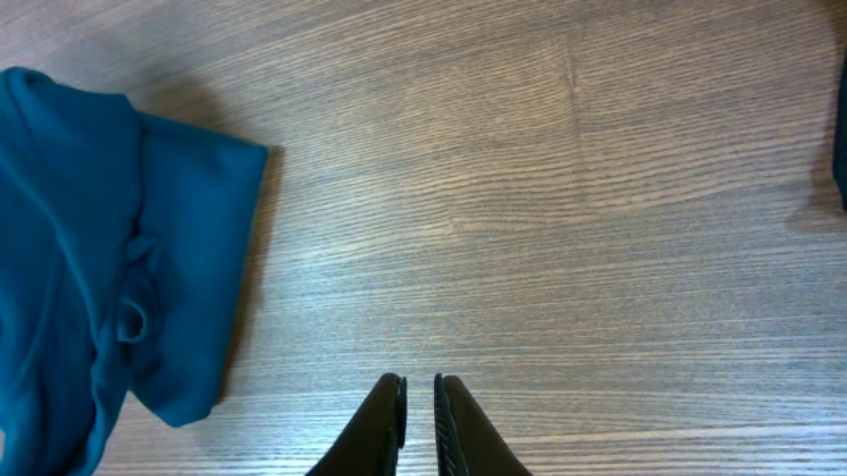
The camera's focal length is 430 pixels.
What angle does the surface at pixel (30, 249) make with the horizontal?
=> About 41°.
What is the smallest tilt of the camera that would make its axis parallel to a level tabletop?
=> About 75°.
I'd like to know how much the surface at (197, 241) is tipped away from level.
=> About 15°.
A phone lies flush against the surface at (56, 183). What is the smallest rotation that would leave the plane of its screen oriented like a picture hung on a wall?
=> About 22°.
